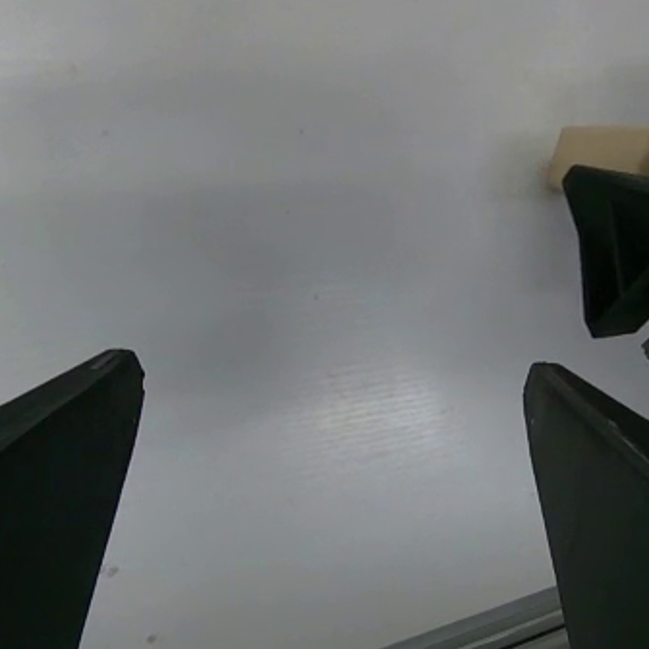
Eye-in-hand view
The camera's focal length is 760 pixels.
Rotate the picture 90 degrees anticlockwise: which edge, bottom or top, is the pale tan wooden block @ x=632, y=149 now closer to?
top

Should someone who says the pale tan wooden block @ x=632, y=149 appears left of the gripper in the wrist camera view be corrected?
yes

